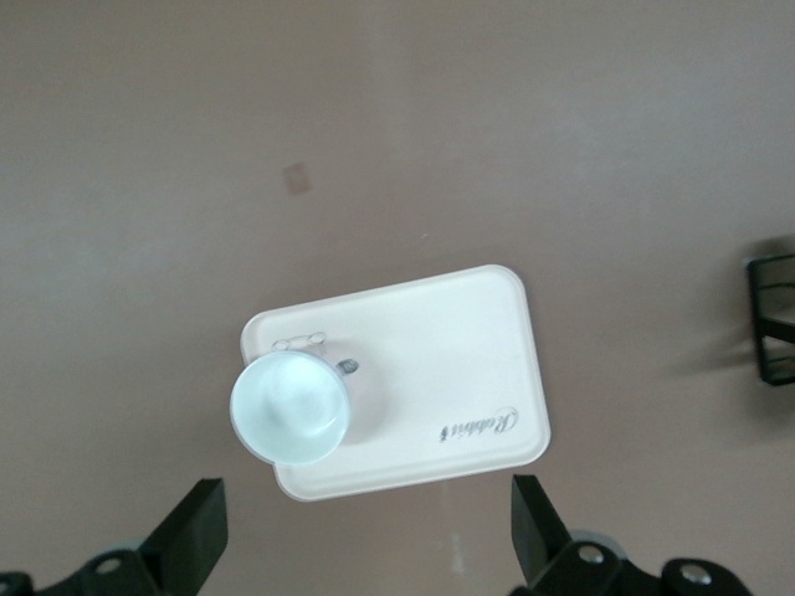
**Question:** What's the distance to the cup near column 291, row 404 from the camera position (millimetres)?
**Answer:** 520 millimetres

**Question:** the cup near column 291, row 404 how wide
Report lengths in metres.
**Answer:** 0.125 metres

